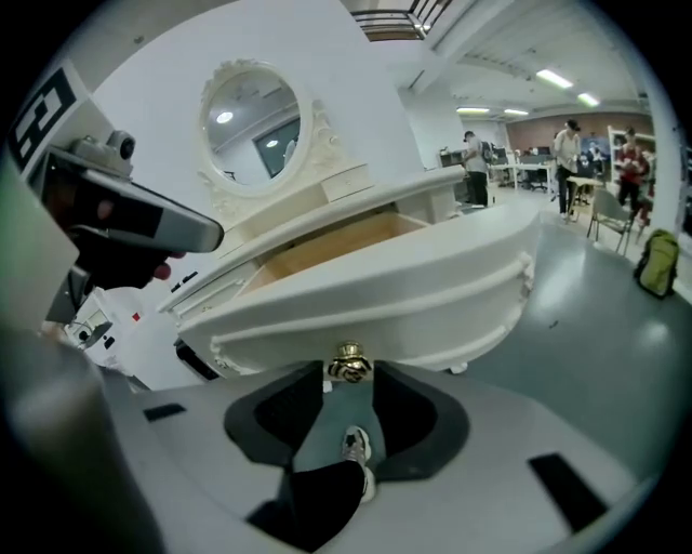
* **pixel column 261, row 141/the gold knob at column 349, row 366 closer to camera:** The gold knob at column 349, row 366
* **camera distance difference pixel column 293, row 209 vs pixel column 413, row 288:** 52.7 centimetres
* **camera depth of pixel column 255, row 286:** 29.4 centimetres
* **nearer of pixel column 428, row 183 and pixel column 361, row 284:** Pixel column 361, row 284
* **real distance pixel column 361, row 284 to the gold knob at column 349, row 366:** 5.9 centimetres
* **depth reading for pixel column 367, row 286:** 9.4 centimetres
